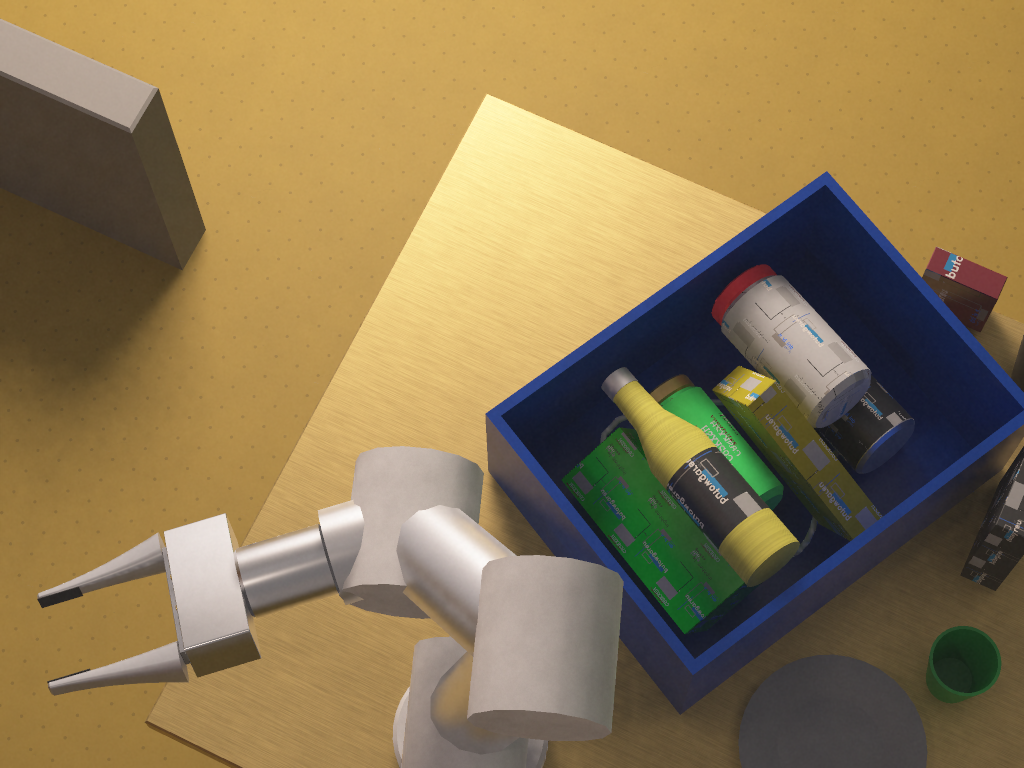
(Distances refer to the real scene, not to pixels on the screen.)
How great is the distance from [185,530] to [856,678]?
0.646m

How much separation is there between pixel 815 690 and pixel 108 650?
3.412 feet

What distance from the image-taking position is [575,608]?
64.97 inches

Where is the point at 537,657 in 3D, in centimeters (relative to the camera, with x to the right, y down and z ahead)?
(1.9, 20.2, 163.4)

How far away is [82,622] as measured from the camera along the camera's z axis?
9.052ft

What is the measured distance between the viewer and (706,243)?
2232 millimetres

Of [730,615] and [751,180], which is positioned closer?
[730,615]

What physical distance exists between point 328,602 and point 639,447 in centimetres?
33.3

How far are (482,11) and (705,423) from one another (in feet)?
3.851

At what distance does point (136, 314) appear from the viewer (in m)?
2.901

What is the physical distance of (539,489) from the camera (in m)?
1.989

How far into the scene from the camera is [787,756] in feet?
6.724

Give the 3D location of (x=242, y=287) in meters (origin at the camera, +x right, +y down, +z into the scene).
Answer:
(-0.355, -0.127, 2.913)

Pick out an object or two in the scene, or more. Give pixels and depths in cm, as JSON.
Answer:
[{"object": "bottle", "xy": [705, 484], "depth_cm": 196.0}, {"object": "cup", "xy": [962, 664], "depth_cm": 207.8}]

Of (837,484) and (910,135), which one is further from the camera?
(910,135)

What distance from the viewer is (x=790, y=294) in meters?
2.063

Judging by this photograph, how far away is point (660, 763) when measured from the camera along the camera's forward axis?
2.052m
